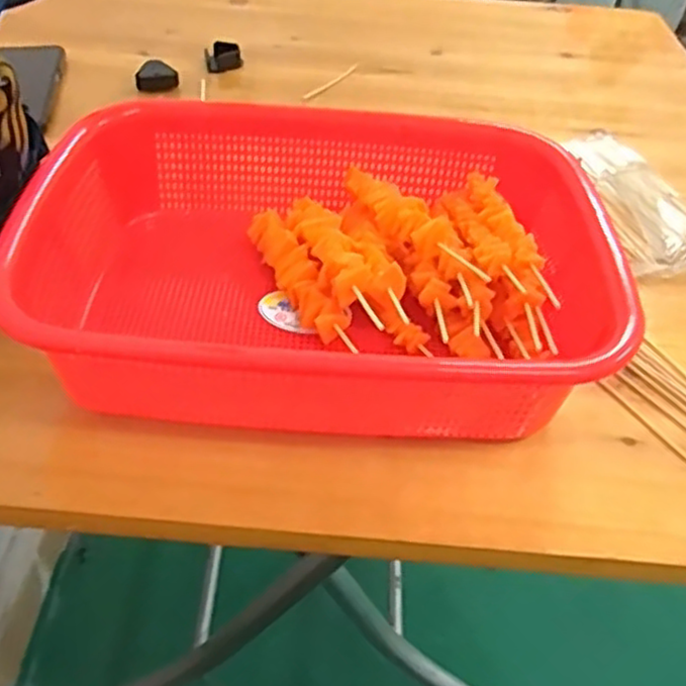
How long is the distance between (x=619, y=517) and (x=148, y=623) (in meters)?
0.823

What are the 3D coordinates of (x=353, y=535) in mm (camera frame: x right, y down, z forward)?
(4, 95, 363)

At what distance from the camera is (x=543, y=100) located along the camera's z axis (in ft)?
2.341

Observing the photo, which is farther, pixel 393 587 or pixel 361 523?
pixel 393 587

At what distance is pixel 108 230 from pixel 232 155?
10.2 centimetres

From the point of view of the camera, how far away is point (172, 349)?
323 mm

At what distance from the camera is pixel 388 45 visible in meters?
0.790

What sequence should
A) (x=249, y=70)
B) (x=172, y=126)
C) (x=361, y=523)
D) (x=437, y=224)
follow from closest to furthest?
(x=361, y=523) → (x=437, y=224) → (x=172, y=126) → (x=249, y=70)

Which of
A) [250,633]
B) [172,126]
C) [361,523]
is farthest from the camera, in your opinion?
[250,633]

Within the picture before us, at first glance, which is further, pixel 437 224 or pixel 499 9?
pixel 499 9

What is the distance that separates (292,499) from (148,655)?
0.757 meters

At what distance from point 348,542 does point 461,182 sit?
0.268 meters

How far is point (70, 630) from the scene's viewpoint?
1.027 metres

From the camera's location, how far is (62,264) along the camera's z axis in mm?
420

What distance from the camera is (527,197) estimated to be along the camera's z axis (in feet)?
1.558

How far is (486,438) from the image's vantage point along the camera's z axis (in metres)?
0.407

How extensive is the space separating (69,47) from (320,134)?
1.187ft

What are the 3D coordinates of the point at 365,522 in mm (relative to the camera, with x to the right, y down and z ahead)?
(10, 89, 366)

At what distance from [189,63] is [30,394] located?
434mm

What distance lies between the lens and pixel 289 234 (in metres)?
0.460

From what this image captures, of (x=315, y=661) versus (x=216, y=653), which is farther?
(x=315, y=661)

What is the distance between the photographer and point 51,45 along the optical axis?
69.1cm

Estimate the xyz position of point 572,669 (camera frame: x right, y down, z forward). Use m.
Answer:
(0.339, 0.484, 1.109)
